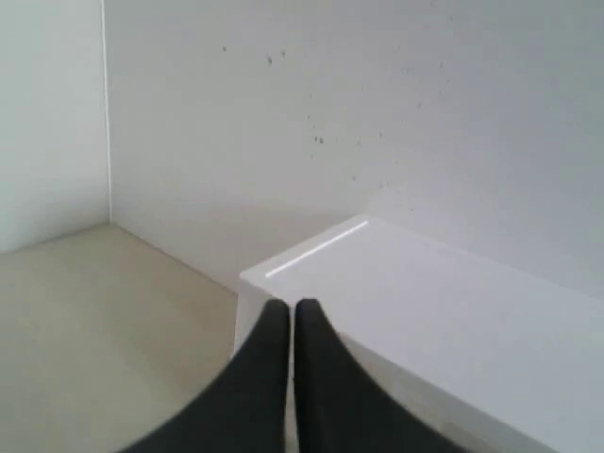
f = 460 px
**Of pixel (425, 23) and pixel (276, 326), which lies nearer to the camera? Reply in plain English.**
Pixel (276, 326) is closer to the camera.

**Which has the larger depth value, pixel (433, 22) or pixel (466, 329)? Reply in plain English.**
Pixel (433, 22) is farther.

**I'd like the distance from the camera to pixel (52, 268). In mm, please. Reply in plain English.**
890 mm, roughly.

**From where this photo was taken, how far away is pixel (120, 225)? In mm, please. Reply in plain English.**
1029 mm from the camera.

